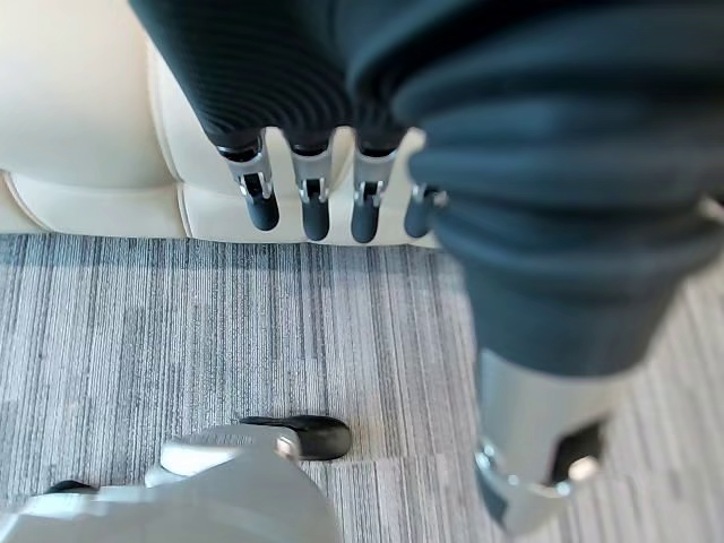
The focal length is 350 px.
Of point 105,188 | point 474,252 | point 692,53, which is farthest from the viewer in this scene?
point 105,188

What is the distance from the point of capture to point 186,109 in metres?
0.31

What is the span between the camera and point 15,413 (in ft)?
1.67

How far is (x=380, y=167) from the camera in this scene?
0.461 feet

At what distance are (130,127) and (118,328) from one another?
13.94 inches

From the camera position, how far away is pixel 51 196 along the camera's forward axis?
486 mm

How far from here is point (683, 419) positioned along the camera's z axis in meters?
0.82

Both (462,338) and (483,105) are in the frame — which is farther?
(462,338)

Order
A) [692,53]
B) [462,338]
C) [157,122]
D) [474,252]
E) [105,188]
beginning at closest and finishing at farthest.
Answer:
[692,53], [474,252], [157,122], [105,188], [462,338]

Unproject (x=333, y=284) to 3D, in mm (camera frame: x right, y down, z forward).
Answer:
(-67, -14, 641)

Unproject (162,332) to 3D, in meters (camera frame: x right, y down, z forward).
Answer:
(-0.331, 0.064, 0.568)

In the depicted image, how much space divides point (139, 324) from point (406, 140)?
0.49 m

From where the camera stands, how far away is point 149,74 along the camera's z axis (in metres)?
0.28

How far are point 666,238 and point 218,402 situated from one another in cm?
61.3

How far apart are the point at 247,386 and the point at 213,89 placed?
0.56 m

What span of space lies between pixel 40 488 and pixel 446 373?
25.35 inches

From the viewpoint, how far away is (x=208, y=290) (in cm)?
59.1

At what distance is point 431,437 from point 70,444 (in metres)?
0.56

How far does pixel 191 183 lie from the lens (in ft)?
1.50

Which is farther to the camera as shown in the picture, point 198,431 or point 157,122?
point 198,431

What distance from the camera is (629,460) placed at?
28.60 inches

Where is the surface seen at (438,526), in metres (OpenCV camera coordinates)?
(0.114, 0.391, 0.593)

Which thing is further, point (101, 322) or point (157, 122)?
point (101, 322)
